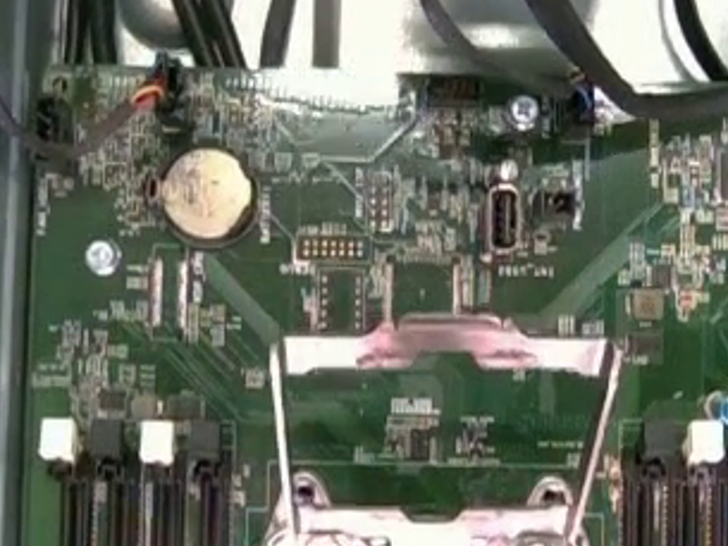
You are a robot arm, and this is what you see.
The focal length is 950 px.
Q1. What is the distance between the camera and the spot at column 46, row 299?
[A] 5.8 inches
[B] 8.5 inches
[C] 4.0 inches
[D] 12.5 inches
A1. [B]

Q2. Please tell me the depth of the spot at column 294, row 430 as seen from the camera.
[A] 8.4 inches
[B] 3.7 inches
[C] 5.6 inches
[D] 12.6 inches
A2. [A]

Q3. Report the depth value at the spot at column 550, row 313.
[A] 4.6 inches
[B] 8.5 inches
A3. [B]

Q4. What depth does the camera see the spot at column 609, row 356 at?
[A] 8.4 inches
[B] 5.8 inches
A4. [A]

